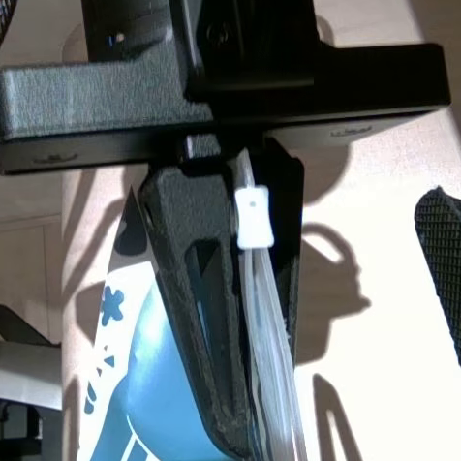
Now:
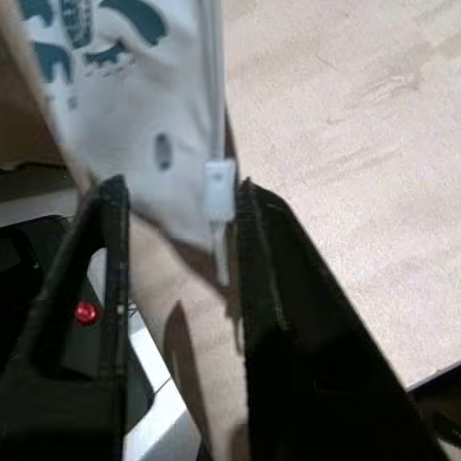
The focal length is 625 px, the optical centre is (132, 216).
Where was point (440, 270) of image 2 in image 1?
out of view
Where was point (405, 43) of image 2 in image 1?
out of view
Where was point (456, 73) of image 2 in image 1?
out of view
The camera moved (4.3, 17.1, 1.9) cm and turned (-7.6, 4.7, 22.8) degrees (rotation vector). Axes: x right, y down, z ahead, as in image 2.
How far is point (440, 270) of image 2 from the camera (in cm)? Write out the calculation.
Match in image 1: out of view, so can't triangulate
Depth by eye: about 18.8 cm
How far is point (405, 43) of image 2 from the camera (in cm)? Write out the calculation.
Match in image 1: out of view, so can't triangulate
Depth by eye: about 21.1 cm
